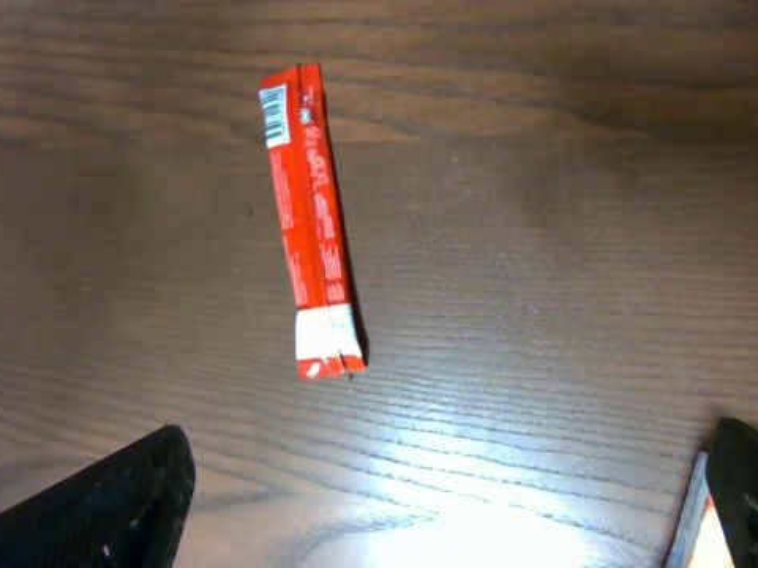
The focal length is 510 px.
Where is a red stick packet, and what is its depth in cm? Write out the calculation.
Pixel: (327, 346)
Edge pixels: (286, 70), (333, 376)
Span in the image = sqrt((333 - 286)^2 + (376 - 70)^2) = 310 px
True span ≈ 15.7 cm
Distance from the camera = focal length * true span / span in the image = 510 * 15.7 / 310 = 25.8 cm
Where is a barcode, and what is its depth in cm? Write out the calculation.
Pixel: (272, 95)
Edge pixels: (272, 88), (281, 144)
Span in the image = sqrt((281 - 272)^2 + (144 - 88)^2) = 57 px
True span ≈ 3.0 cm
Distance from the camera = focal length * true span / span in the image = 510 * 3.0 / 57 = 26.8 cm
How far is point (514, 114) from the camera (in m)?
0.234
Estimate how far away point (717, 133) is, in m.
0.213
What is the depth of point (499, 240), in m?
0.236
